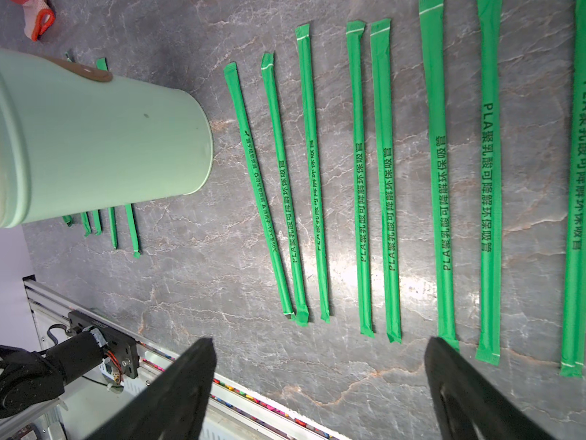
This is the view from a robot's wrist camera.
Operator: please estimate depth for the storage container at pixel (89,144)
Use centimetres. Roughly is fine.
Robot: 18cm
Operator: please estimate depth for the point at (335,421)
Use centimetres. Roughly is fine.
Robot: 26cm
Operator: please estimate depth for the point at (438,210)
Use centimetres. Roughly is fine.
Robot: 17cm
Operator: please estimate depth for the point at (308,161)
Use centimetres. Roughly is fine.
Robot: 21cm
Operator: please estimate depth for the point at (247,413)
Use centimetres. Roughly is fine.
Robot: 34cm
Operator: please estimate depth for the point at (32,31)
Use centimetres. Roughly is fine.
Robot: 37cm
